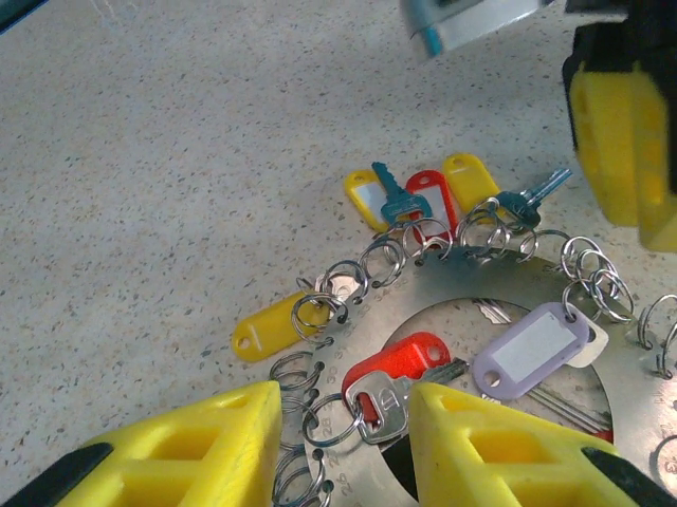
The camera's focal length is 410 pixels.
As the crow flies, the red-headed key seen at (407, 364) to the yellow tag seen at (264, 330) is 2.6 inches.
Depth-wise, of the speckled table seen at (159, 158) and the yellow tag seen at (264, 330), the nearer is the yellow tag.
Comparing how far pixel (41, 42) and pixel (337, 331) are from the camera, the nearer is pixel (337, 331).
Measured point to point, the speckled table seen at (159, 158) and pixel (38, 49) are 10.3 inches apart.
